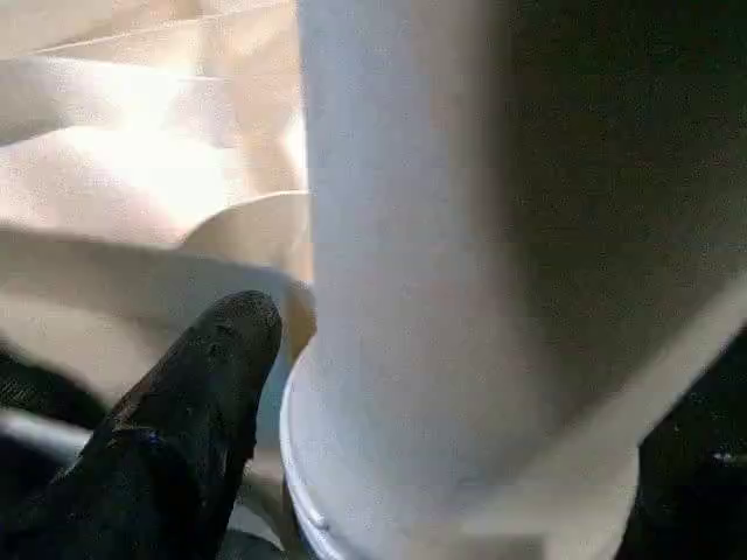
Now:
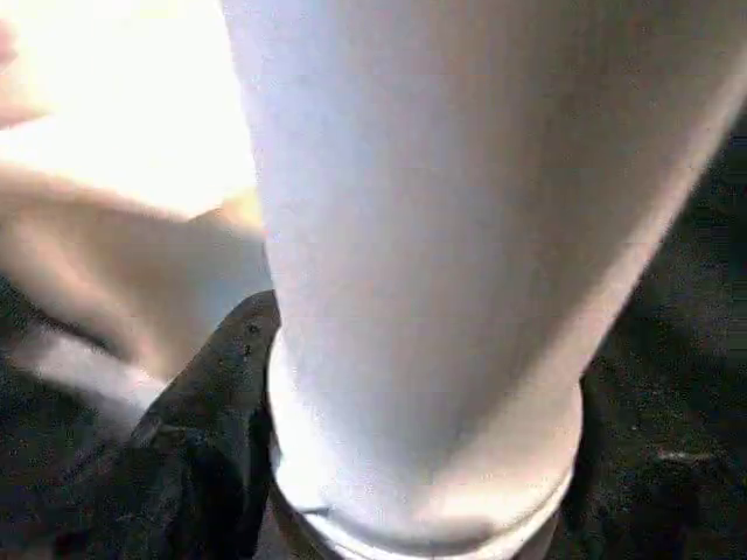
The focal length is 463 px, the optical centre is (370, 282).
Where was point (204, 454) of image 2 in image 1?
on the gripper
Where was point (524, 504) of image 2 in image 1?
out of view
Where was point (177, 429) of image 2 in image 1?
on the gripper
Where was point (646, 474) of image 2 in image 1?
on the gripper
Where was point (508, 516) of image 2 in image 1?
out of view
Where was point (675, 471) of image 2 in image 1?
on the gripper
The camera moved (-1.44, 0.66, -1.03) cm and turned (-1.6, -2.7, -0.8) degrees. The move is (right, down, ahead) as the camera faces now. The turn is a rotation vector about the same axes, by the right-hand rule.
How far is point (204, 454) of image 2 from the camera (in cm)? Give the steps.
Match in image 1: it moves with the camera, so can't triangulate
Depth: about 6.4 cm
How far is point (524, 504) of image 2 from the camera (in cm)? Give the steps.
Match in image 1: out of view, so can't triangulate
Depth: about 7.0 cm
